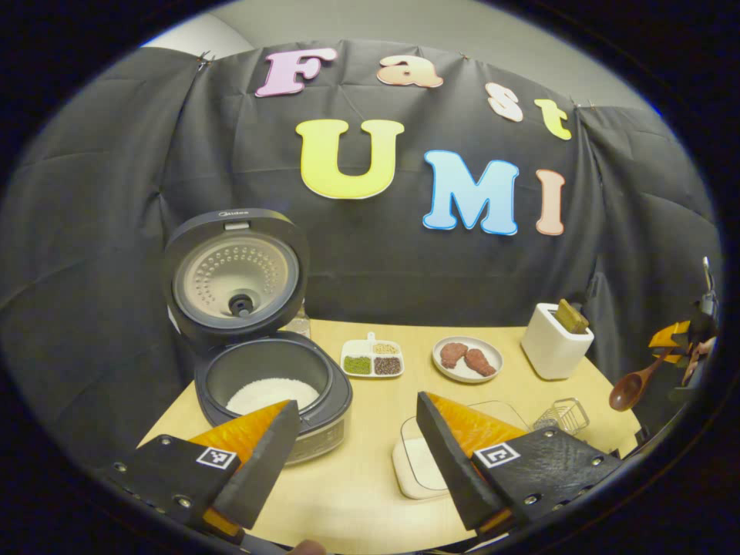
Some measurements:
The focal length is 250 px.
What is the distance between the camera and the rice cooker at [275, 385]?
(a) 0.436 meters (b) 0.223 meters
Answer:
(a) 0.436 meters
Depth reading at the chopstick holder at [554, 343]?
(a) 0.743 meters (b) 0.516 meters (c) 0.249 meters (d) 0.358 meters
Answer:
(b) 0.516 meters
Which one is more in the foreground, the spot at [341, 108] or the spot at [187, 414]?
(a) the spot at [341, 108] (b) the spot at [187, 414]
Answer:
(b) the spot at [187, 414]
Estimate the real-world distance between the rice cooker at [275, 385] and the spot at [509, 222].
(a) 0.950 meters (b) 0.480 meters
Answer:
(a) 0.950 meters
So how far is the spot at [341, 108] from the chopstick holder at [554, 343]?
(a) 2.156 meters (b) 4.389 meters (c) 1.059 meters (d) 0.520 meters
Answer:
(c) 1.059 meters
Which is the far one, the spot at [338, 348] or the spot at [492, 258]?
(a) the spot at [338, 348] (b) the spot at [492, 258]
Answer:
(b) the spot at [492, 258]
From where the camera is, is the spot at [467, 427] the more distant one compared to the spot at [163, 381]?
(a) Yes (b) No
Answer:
(b) No
